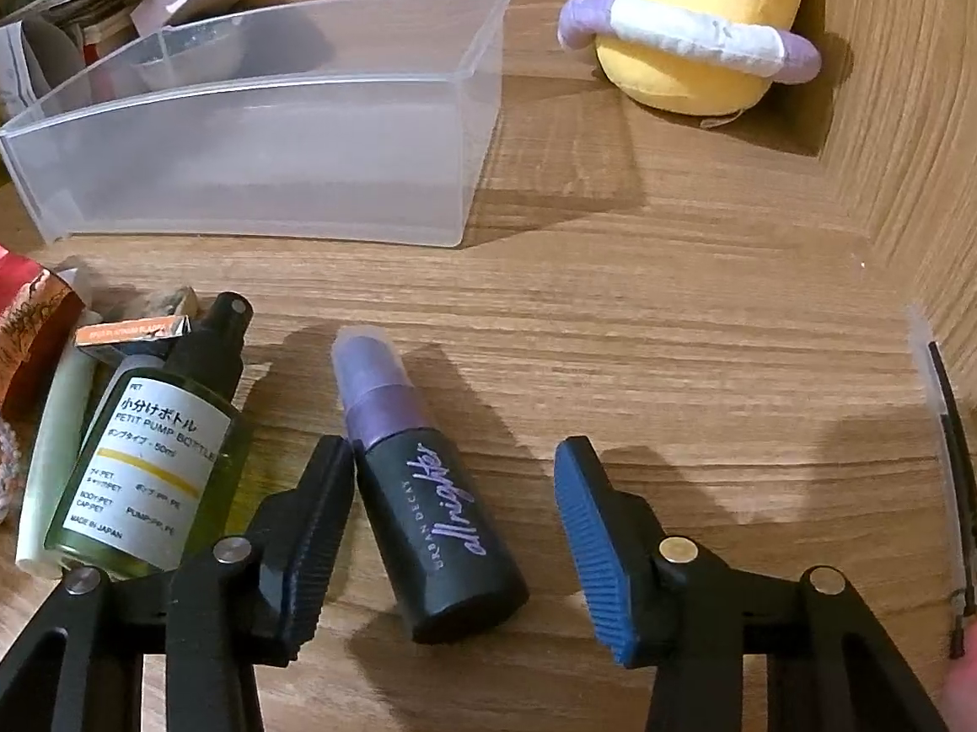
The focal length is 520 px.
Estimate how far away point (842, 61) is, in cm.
20.7
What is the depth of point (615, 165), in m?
0.246
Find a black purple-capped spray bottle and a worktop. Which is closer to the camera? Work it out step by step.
Black purple-capped spray bottle: at (425, 480), depth: about 10.1 cm
Worktop: at (628, 312), depth: about 17.5 cm
Comparison: 10.1 < 17.5
Answer: black purple-capped spray bottle
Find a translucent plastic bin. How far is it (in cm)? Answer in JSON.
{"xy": [258, 142], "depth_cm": 18.0}
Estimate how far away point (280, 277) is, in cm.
20.0
